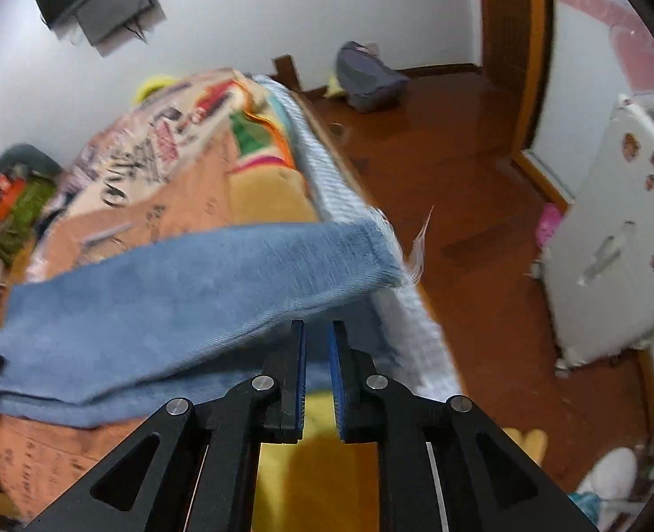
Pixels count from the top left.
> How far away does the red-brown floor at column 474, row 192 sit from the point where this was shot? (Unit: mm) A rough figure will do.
Close to 906 mm.
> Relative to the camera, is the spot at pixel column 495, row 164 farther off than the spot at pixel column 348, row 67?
No
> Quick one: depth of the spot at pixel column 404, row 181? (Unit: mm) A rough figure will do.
985 mm or so.
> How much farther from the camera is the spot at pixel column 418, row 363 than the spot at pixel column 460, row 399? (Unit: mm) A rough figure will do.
I'd say 208 mm.
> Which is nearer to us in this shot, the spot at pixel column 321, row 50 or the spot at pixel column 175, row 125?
the spot at pixel column 175, row 125
